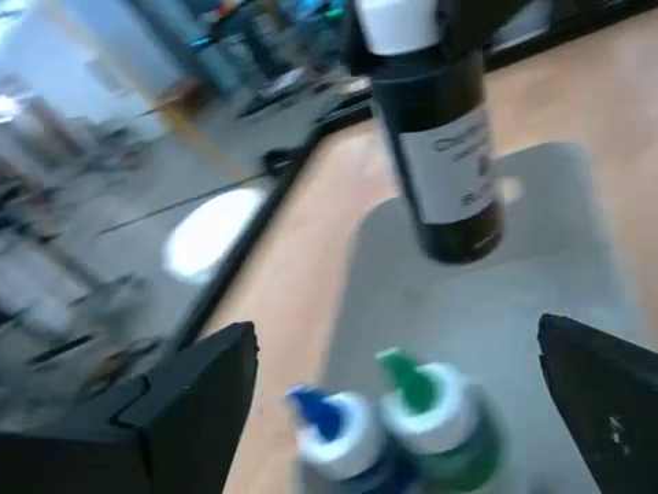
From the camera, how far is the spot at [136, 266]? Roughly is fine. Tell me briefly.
3.6m or so.
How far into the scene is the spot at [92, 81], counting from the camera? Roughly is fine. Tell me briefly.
Roughly 4.9m.
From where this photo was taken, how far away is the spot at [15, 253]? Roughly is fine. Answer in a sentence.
That's 3.1m.
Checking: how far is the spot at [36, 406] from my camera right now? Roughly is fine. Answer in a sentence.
The camera is 2.6m from the spot at [36, 406].
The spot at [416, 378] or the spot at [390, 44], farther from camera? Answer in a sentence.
That's the spot at [416, 378].
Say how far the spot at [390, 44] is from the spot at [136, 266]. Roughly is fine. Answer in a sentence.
It's about 3.8m.
